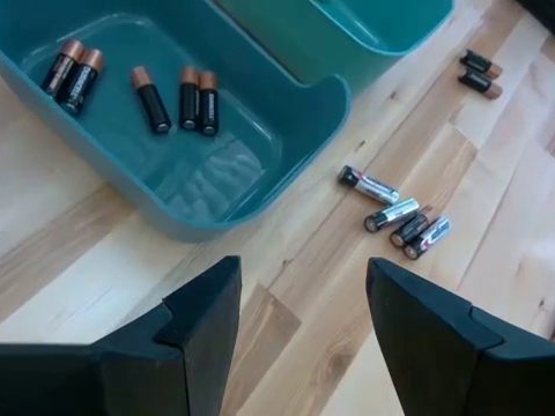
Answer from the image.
After exchanging the two side halves of this picture, would the left half contain the silvery-grey battery located at (404, 209)?
Yes.
For someone facing the lens head-on, which arm, left or right, would have to reach across their body to touch the silver-and-black battery located at (437, 230)?
Right.
If this photo were rotated 180 degrees, would the silvery-grey battery located at (404, 209) end up right of centre?
No.
